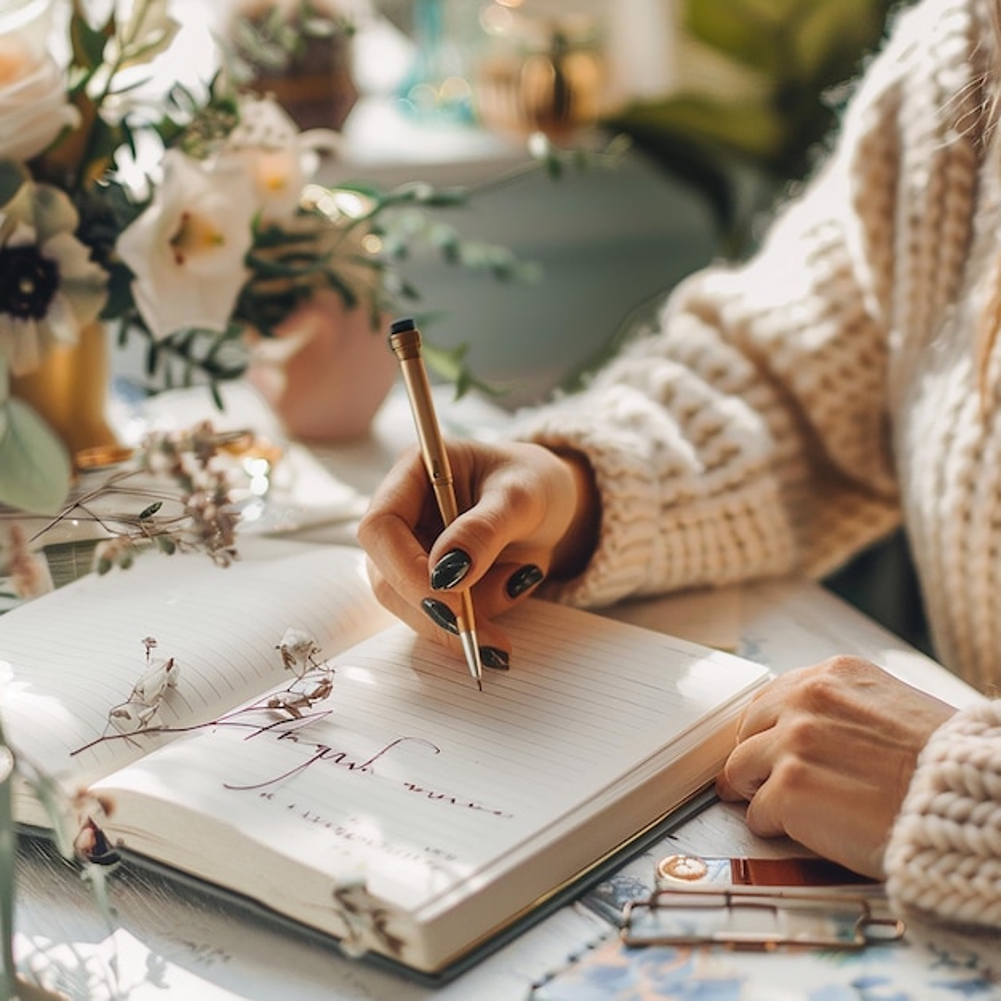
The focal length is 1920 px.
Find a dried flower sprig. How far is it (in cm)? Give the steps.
Position in the image: (167, 678)
Edges: (71, 752), (333, 669)
Apparent span = sqrt((333 - 71)^2 + (752 - 669)^2) = 275 px
Physical span ≈ 9.2 cm
Distance = focal length * physical span / apparent span = 1920 * 9.2 / 275 = 64.2 cm
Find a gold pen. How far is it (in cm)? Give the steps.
Position in the image: (434, 466)
Edges: (402, 322), (482, 689)
Apparent span = sqrt((482 - 402)^2 + (689 - 322)^2) = 376 px
Physical span ≈ 13.4 cm
Distance = focal length * physical span / apparent span = 1920 * 13.4 / 376 = 68.4 cm
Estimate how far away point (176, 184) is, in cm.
77.6
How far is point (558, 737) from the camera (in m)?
0.628
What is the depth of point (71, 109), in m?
0.752
